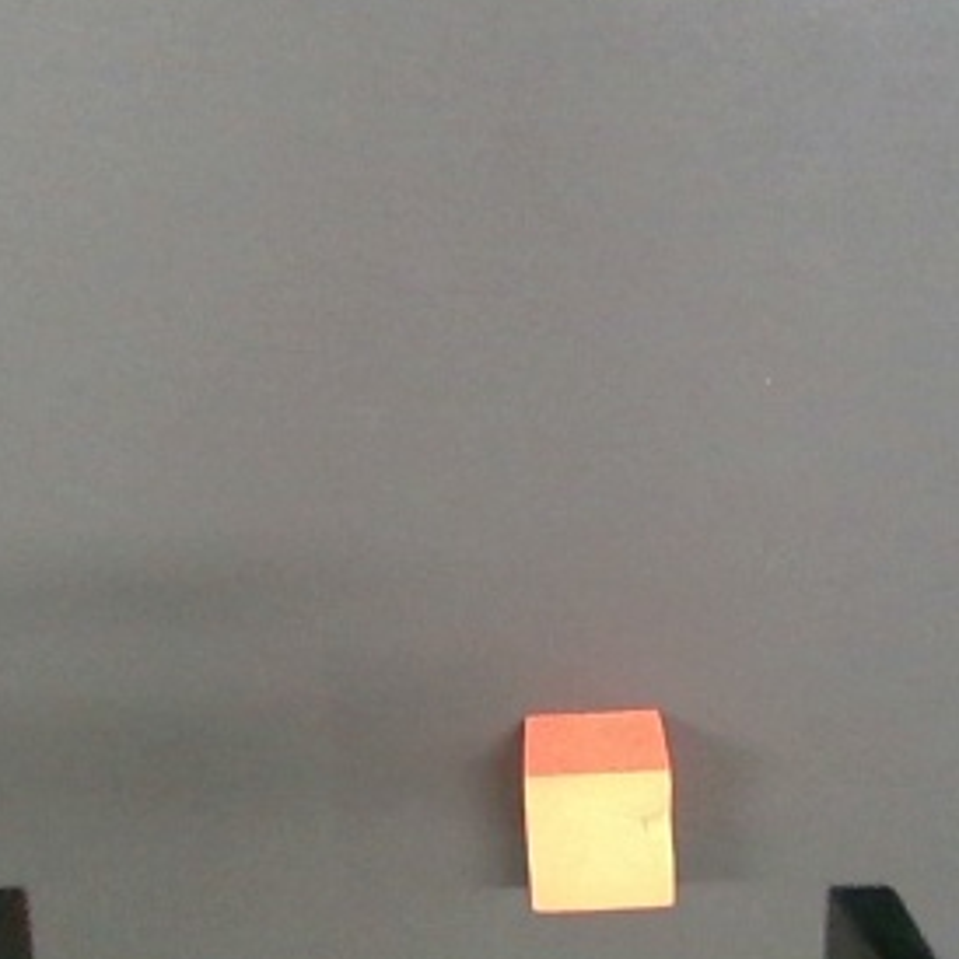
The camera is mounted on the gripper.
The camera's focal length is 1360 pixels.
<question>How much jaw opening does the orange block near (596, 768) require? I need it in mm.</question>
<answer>Something like 59 millimetres.</answer>
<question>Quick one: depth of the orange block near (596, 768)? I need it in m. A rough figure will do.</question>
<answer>It's 0.56 metres away.</answer>
